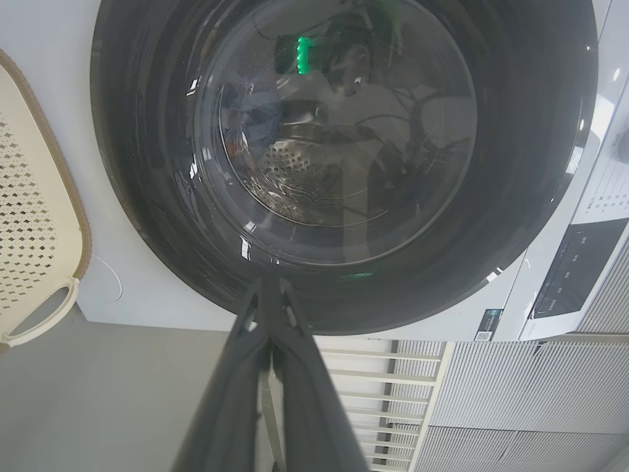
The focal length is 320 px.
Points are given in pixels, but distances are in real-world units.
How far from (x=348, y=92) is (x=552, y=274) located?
1.044 ft

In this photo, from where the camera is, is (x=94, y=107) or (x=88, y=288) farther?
(x=88, y=288)

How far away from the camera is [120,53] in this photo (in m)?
0.268

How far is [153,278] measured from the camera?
0.457 meters

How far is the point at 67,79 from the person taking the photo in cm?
31.0

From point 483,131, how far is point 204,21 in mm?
286

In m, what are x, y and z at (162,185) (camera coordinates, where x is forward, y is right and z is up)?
(0.337, -0.168, 0.056)

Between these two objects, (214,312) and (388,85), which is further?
(214,312)

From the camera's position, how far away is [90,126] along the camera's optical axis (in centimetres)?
33.7

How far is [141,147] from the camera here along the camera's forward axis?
314 mm

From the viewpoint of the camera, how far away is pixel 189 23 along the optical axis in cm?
26.5

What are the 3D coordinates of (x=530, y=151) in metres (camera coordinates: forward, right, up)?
(0.303, 0.193, 0.076)

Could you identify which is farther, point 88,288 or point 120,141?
point 88,288

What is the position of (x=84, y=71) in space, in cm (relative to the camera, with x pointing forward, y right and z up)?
(30.5, -24.3, 17.6)

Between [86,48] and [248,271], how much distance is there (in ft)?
0.983

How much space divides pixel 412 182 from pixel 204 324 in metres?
0.374

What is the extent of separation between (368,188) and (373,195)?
1.1 centimetres

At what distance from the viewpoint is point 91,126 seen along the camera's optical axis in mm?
337

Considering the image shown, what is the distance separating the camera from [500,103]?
0.306m

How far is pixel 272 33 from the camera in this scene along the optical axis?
30.4 cm

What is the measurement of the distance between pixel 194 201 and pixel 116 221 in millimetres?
139
